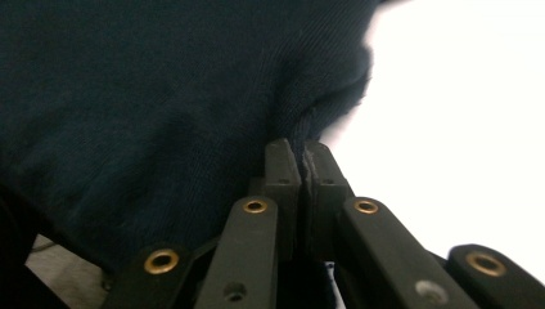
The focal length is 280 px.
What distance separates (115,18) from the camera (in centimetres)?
18.8

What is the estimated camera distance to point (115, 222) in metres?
0.114

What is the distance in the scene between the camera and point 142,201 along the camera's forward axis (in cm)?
11.9

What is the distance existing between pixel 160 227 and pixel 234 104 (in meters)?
0.069

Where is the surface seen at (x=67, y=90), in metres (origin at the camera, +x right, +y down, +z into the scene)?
(-0.120, -0.037, 0.163)

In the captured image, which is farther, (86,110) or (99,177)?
(86,110)

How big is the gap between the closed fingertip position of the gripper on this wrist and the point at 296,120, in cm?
3.4

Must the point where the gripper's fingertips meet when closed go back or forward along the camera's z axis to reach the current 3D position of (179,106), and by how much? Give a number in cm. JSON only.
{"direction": "forward", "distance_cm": 3.7}

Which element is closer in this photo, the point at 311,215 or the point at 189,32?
the point at 311,215

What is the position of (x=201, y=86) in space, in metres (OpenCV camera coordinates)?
(-0.040, -0.038, 0.160)

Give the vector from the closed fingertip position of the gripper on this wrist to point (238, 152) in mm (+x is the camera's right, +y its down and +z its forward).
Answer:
(-24, -7, 14)

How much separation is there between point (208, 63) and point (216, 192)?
8.7 centimetres

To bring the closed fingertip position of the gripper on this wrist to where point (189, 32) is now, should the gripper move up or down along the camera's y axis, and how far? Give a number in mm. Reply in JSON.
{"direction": "up", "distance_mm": 85}

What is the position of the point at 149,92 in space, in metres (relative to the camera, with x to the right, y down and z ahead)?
(-0.070, -0.036, 0.161)

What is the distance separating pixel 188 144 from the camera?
0.435ft

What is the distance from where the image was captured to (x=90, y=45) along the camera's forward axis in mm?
178

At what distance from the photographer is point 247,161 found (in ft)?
0.418

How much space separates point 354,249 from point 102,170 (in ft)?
0.369

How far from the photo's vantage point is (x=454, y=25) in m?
0.189

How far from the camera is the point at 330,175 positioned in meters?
0.082

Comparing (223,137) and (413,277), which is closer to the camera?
(413,277)

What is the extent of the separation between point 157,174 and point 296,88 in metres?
0.079

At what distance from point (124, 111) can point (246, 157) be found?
0.255 feet

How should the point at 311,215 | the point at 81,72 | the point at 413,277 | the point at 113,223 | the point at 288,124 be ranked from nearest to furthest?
the point at 413,277 → the point at 311,215 → the point at 113,223 → the point at 288,124 → the point at 81,72

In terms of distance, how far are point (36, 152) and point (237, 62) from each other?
11.4 cm

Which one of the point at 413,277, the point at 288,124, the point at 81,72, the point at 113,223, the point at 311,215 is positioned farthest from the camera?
the point at 81,72

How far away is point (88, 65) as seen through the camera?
6.77 inches
